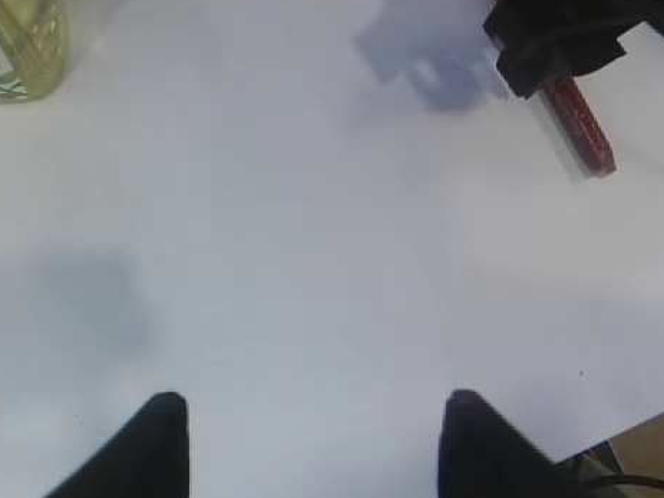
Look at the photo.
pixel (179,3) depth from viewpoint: 0.342 metres.
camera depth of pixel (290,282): 0.334 metres.
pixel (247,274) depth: 0.330 metres.
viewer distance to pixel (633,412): 0.358 metres.
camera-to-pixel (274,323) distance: 0.330 metres.
